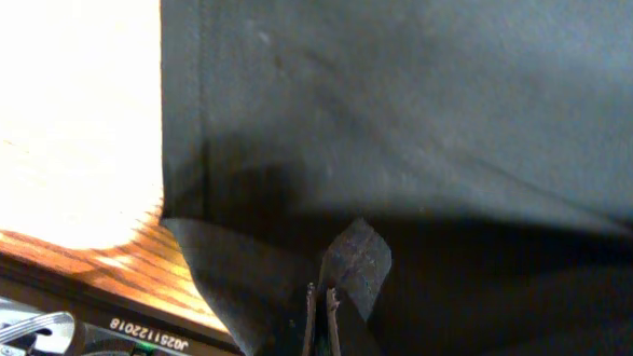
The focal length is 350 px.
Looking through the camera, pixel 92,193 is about 7.4 inches away.
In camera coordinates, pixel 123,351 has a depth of 7.5 inches.
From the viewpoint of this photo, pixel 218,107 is 6.8 inches away.
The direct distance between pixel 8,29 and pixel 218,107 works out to 3.7 inches.
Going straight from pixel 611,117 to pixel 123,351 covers 11.4 inches.
